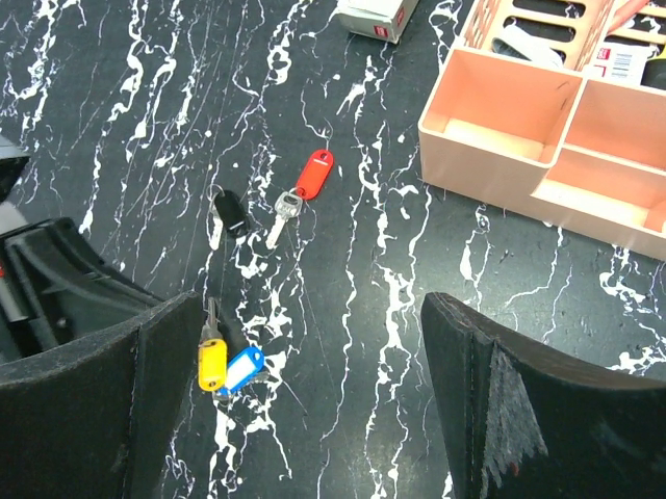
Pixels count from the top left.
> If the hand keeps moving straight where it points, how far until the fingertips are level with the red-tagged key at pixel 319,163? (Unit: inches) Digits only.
8.3
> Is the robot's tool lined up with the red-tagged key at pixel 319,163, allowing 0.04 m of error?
Nope
